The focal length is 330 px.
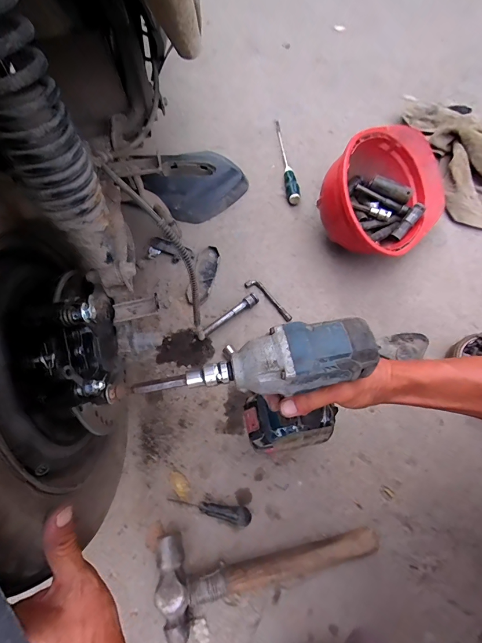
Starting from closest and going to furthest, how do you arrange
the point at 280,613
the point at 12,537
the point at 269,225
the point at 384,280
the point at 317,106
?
the point at 12,537 < the point at 280,613 < the point at 384,280 < the point at 269,225 < the point at 317,106

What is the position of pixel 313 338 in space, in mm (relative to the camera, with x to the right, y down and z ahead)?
(63, 15, 288)

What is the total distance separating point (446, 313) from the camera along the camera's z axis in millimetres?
631

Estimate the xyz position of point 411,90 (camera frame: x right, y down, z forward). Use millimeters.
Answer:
(450, -613, 885)

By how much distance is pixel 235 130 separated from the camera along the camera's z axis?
2.789ft

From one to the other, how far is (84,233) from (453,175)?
77.5cm

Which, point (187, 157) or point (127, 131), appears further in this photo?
point (187, 157)

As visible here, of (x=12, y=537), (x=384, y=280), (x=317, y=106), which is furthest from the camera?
(x=317, y=106)

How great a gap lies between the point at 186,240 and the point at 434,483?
634mm

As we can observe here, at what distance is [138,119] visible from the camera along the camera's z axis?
49.5cm

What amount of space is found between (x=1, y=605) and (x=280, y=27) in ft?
4.329

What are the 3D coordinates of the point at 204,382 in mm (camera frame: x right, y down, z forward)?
(-33, 55, 301)

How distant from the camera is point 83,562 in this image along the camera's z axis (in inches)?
10.62

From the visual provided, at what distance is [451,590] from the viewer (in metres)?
0.462

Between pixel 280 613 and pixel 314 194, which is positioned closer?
pixel 280 613

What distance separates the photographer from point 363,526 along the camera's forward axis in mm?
495

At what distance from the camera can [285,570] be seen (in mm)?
454

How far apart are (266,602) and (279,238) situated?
62.4 centimetres

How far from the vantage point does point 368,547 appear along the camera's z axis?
467 mm

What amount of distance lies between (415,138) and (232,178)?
366mm

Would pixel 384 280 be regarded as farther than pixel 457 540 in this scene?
Yes

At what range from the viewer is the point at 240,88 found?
914mm

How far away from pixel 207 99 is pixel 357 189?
1.756 ft
